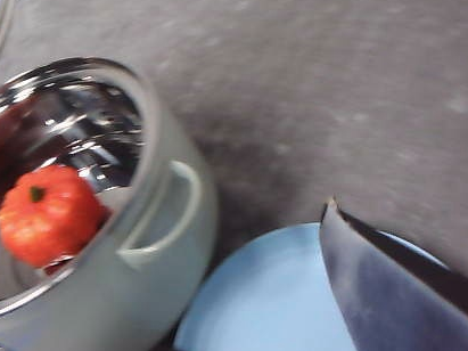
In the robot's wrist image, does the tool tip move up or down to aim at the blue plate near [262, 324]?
Down.
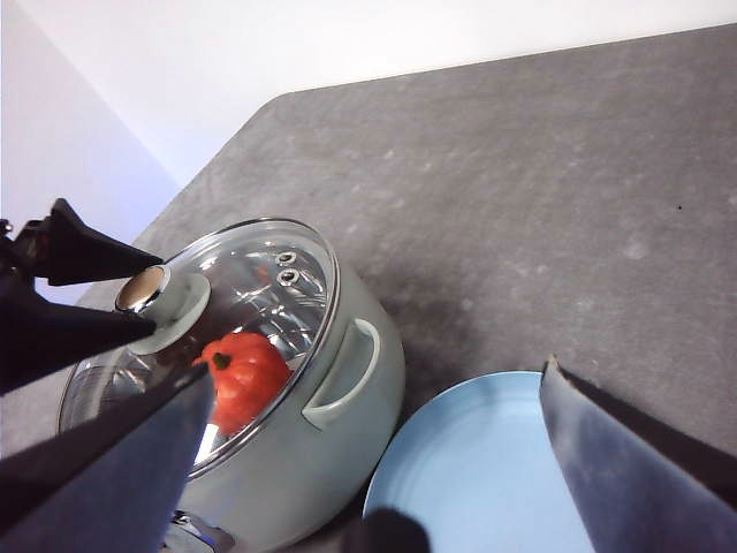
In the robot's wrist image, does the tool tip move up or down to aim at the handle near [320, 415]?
Down.
